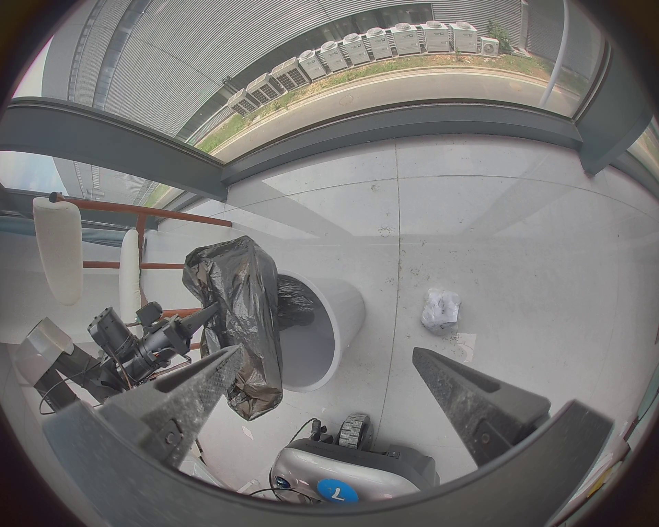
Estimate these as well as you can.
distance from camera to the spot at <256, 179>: 693 millimeters.
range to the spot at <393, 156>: 451 millimeters.
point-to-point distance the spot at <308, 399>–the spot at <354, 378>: 218 millimeters.
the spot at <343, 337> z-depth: 262 millimeters.
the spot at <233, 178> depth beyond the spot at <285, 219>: 111 millimeters.
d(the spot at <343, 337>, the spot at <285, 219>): 475 millimeters.
